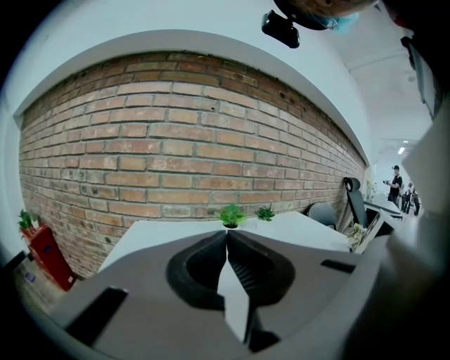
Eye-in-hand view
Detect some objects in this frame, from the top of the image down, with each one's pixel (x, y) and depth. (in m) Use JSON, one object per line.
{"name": "green potted plant", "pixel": [264, 213], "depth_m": 0.353}
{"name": "green potted plant", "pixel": [231, 215], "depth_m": 0.310}
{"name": "white desk", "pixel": [292, 227], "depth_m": 0.382}

